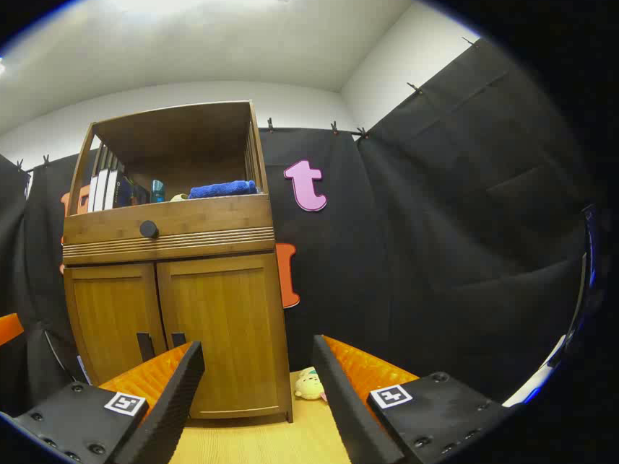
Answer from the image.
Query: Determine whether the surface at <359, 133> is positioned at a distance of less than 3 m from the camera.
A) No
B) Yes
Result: B)
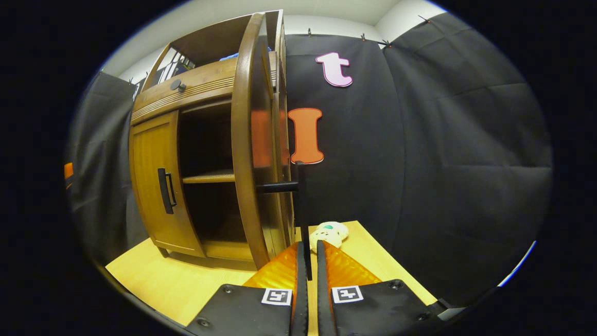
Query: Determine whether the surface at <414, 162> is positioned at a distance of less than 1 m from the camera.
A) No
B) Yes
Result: B)
